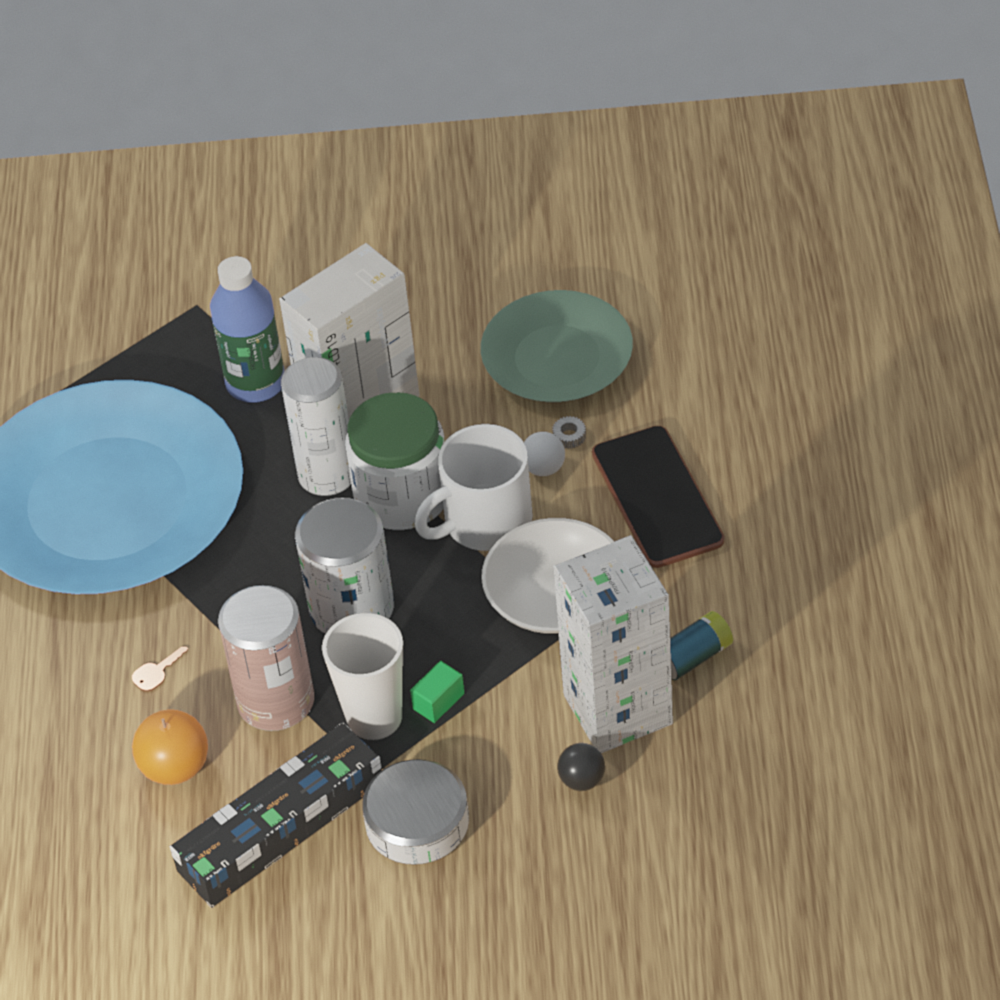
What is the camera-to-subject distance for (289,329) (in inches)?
101.48

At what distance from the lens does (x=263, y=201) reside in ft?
9.420

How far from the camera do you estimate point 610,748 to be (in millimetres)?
2420

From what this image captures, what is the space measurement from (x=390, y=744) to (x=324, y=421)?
29.9 centimetres

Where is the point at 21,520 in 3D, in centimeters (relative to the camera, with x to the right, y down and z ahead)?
(-43.1, 1.8, 261.6)

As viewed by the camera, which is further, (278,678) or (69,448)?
(69,448)

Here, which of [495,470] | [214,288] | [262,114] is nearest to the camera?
[495,470]

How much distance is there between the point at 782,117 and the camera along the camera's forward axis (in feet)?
9.518

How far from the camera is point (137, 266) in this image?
9.266 feet

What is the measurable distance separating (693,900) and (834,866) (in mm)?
118

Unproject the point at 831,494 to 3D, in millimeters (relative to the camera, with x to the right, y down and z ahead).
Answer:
(295, -5, 2583)

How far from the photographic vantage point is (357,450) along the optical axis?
252.5 cm

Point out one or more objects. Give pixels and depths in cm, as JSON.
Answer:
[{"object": "ball", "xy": [581, 766], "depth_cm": 236.8}, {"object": "bottle", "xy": [246, 333], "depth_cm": 262.9}]

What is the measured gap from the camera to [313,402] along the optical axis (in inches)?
99.17

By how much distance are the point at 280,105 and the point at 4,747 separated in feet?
6.125

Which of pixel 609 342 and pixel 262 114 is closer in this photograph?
pixel 609 342

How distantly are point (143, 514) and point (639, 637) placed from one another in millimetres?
530

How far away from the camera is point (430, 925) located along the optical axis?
232.3cm
